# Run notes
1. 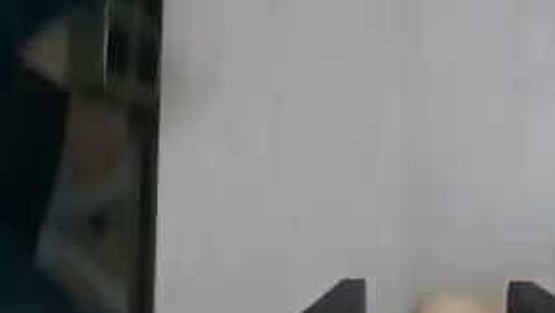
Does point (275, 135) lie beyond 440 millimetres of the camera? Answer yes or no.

No

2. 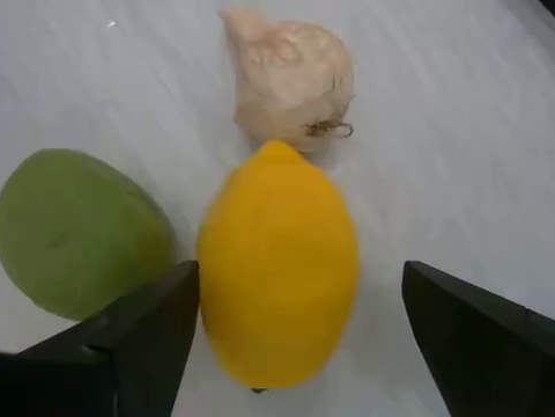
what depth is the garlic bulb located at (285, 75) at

About 109 millimetres

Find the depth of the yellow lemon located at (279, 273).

About 98 millimetres

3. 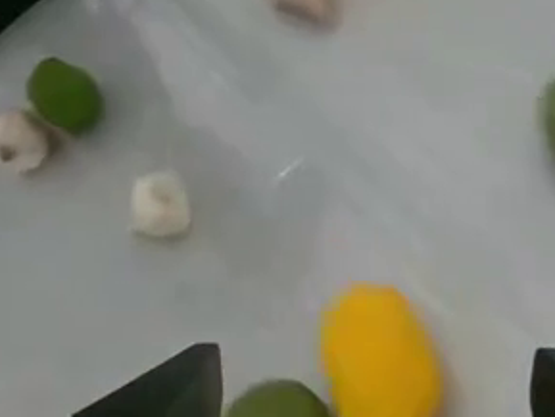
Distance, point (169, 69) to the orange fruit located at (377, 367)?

About 273 millimetres

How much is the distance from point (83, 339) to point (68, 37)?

About 257 millimetres

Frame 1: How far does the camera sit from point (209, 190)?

About 359 millimetres

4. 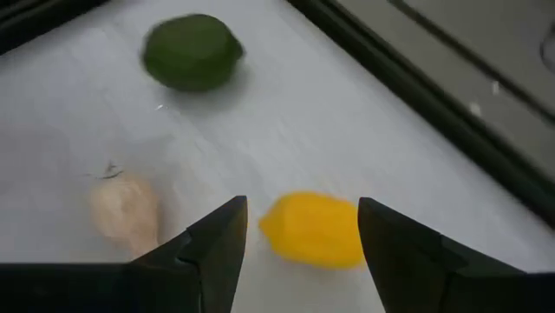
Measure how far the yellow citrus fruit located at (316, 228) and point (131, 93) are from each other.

About 187 millimetres

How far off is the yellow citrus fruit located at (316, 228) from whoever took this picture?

About 153 millimetres

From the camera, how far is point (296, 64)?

About 247 millimetres

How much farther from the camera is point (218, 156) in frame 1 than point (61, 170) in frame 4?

155 millimetres

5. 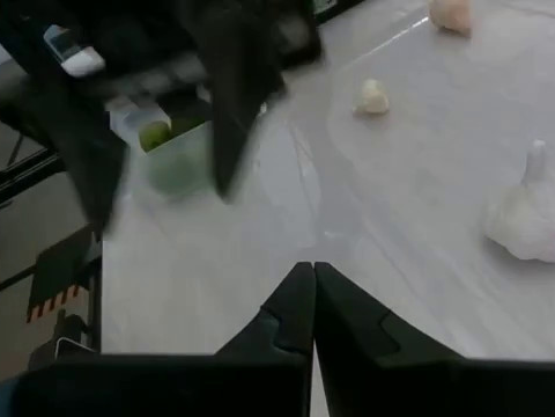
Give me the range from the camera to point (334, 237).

About 315 millimetres

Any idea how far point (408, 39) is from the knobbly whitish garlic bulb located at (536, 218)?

About 347 millimetres

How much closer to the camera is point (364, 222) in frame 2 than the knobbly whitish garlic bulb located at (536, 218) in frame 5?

80 millimetres

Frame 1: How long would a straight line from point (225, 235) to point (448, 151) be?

About 131 millimetres

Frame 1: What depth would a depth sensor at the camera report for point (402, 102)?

About 322 millimetres

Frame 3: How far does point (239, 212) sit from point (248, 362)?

About 87 millimetres

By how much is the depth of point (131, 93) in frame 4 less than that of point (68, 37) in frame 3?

266 millimetres

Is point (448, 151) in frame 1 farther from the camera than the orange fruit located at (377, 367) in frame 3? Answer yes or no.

Yes

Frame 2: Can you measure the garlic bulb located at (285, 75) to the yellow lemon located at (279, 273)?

About 56 millimetres

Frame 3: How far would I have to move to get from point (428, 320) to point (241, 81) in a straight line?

About 199 millimetres

